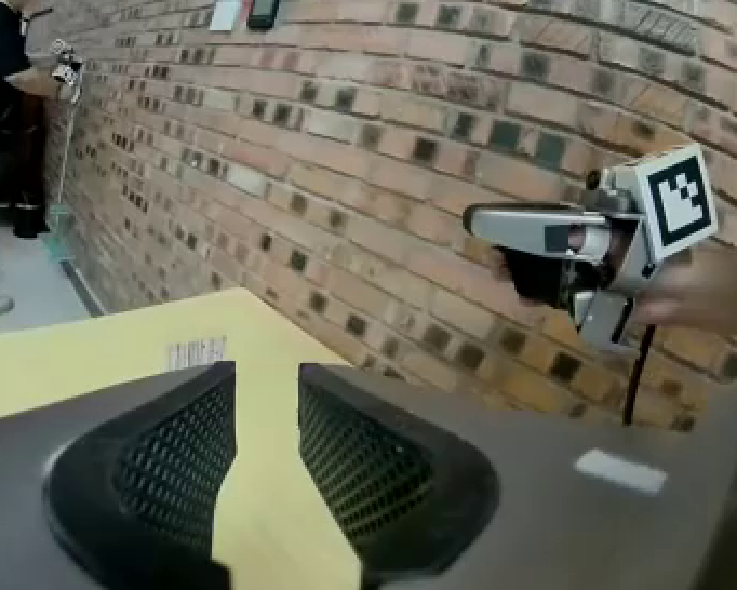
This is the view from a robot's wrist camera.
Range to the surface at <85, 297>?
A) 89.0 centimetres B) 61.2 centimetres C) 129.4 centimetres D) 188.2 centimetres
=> C
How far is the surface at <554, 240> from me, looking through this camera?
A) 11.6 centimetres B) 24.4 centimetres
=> B
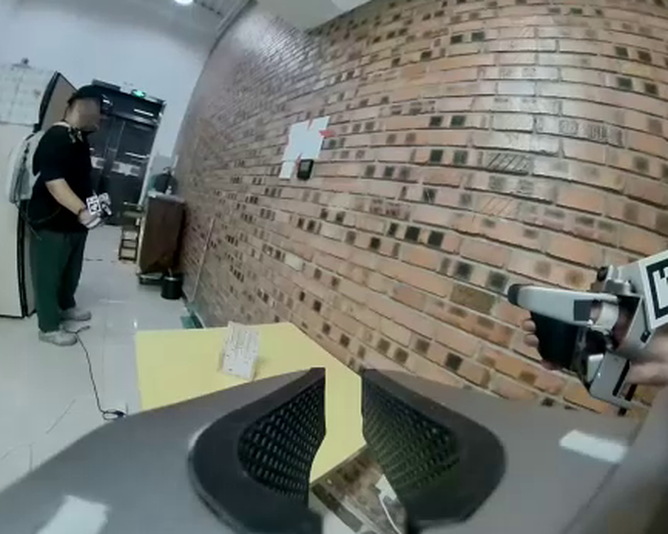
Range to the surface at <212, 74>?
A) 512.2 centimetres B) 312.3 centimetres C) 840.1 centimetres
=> B
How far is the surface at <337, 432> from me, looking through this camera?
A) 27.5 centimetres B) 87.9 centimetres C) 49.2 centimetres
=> C
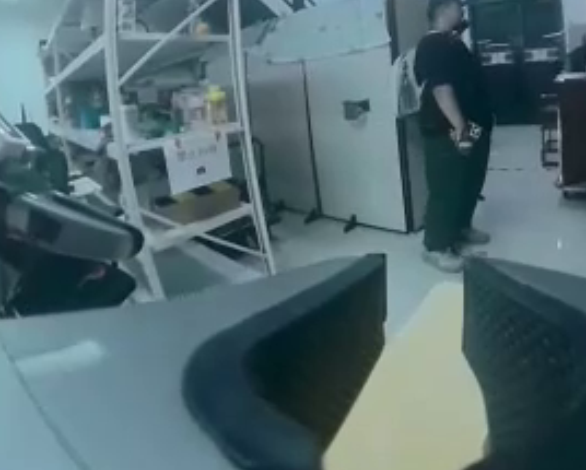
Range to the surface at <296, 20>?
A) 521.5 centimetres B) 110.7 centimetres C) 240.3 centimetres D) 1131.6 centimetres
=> C
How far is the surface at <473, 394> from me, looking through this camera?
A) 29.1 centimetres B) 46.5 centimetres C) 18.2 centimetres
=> B
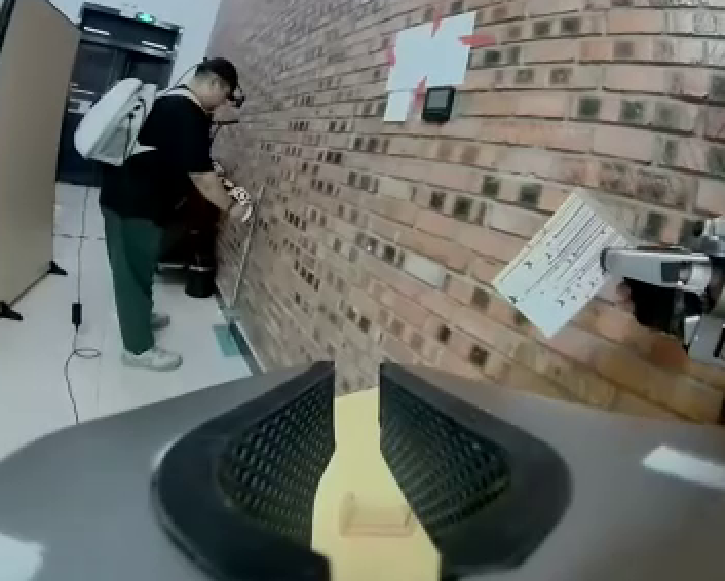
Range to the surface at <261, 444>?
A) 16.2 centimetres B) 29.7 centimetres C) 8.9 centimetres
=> C
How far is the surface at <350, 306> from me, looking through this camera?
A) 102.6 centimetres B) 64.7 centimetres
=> A
